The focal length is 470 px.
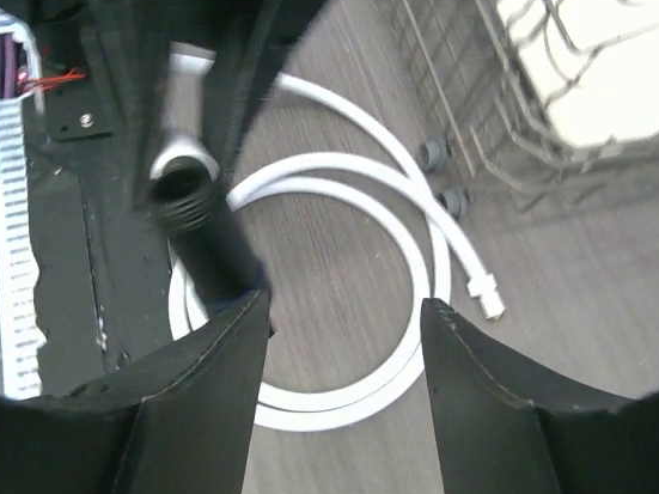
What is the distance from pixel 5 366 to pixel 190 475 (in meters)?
0.344

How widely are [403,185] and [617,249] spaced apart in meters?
0.227

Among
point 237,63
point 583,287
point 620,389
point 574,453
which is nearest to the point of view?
point 574,453

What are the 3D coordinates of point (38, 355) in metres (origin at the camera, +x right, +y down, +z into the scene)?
(-0.215, 0.081, 0.354)

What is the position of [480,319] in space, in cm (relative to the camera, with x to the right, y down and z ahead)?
(13.2, 6.4, 40.3)

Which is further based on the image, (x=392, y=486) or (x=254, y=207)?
(x=254, y=207)

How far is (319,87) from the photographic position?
0.464 m

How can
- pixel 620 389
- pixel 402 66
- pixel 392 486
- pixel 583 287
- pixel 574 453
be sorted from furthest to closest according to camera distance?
pixel 402 66 > pixel 583 287 > pixel 620 389 > pixel 392 486 > pixel 574 453

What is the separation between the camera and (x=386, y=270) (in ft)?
1.348

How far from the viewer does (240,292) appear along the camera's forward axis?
144 millimetres

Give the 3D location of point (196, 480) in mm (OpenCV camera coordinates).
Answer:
(-24, 42, 86)

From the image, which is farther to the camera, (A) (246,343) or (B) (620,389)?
(B) (620,389)

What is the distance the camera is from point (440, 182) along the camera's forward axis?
0.445 meters

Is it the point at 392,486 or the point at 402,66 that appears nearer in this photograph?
the point at 392,486

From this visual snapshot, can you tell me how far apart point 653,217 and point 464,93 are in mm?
233

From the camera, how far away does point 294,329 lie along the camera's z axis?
383mm

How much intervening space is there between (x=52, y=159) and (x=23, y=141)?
32 millimetres

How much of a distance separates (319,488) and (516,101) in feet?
0.998

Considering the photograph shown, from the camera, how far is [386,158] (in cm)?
45.4

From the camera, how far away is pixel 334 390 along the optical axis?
368 mm

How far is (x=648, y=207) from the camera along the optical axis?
46.8cm

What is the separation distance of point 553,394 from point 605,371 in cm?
40.1

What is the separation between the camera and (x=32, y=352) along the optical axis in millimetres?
355
